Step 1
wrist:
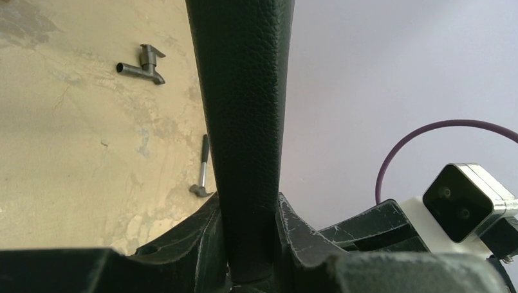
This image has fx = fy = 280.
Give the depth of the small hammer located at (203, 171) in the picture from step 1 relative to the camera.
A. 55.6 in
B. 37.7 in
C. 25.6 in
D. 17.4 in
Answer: C.
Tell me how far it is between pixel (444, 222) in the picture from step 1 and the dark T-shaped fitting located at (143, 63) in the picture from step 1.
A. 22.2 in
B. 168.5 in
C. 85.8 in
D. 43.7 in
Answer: A.
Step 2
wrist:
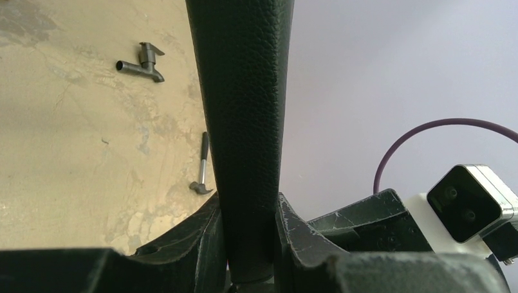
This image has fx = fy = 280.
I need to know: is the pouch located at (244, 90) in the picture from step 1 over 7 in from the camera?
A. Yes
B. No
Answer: B.
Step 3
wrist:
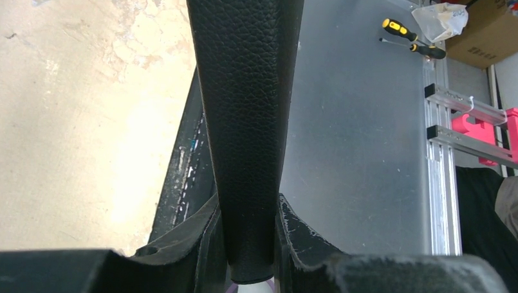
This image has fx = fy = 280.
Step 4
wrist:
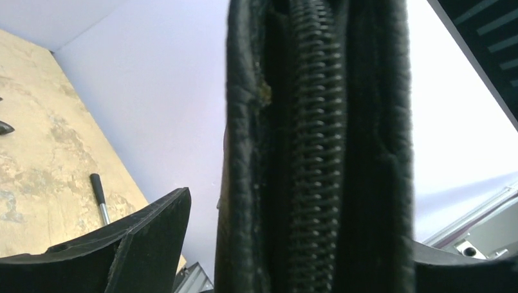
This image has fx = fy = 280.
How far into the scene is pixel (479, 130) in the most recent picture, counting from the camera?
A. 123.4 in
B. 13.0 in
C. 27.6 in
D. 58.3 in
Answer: C.
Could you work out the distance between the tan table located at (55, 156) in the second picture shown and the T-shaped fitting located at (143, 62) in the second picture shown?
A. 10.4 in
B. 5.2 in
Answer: A.
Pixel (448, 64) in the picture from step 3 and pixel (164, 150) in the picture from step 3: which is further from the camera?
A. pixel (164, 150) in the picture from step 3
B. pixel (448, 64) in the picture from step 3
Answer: B.
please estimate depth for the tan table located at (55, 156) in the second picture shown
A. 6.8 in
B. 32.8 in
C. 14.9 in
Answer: C.
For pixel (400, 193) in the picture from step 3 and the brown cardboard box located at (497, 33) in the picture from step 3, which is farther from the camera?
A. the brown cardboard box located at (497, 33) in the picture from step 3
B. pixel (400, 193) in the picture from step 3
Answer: A.
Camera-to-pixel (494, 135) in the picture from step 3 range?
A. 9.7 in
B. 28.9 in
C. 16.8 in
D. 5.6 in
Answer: B.
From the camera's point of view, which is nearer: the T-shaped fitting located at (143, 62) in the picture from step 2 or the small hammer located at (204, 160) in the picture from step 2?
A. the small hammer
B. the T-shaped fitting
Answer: B.
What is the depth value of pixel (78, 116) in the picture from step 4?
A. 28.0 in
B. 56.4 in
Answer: A.
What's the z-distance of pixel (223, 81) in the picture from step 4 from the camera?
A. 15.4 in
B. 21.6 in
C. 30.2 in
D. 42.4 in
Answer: C.
